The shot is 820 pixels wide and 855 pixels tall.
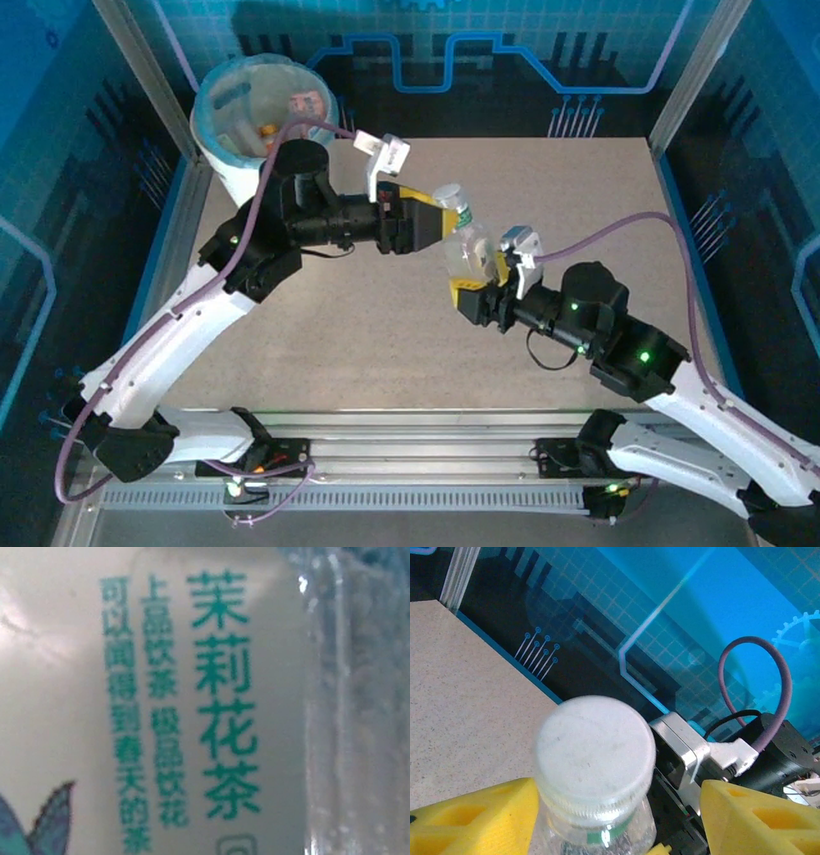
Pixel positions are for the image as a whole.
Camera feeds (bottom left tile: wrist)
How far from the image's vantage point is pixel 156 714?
0.182ft

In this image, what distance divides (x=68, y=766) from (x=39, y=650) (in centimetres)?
1.3

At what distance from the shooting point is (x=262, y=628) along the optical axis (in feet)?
0.190

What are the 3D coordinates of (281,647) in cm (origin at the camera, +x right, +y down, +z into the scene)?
(0.9, -0.6, 5.8)

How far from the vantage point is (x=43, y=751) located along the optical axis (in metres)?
0.054

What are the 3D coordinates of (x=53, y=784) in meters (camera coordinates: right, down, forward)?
(-0.017, 0.010, 0.054)

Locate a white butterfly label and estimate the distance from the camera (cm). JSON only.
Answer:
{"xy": [155, 750], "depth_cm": 5.5}

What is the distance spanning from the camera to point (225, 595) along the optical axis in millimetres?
57

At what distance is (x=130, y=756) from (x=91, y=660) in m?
0.012

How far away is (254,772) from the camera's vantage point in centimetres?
5.7

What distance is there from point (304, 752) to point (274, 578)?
0.021m

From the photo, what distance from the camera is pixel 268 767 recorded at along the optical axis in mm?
57

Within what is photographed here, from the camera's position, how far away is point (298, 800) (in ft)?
0.190

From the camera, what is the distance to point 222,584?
0.058 meters

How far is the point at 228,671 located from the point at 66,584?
0.021 m
